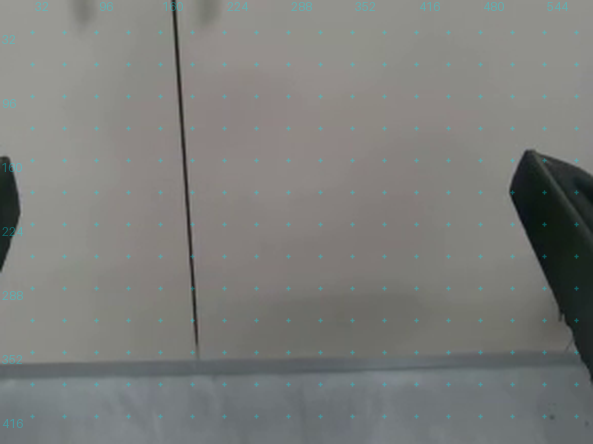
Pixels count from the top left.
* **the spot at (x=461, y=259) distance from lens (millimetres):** 636
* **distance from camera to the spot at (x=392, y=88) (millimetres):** 479
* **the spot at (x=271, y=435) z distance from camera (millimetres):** 774
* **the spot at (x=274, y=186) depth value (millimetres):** 537
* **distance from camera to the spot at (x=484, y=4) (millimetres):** 441
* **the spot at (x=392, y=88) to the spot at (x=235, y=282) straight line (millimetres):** 244
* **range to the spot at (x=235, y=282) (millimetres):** 628
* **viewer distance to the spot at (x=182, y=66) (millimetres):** 442
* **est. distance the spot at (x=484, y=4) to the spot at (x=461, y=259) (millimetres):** 262
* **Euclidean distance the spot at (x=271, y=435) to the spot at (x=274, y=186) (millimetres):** 360
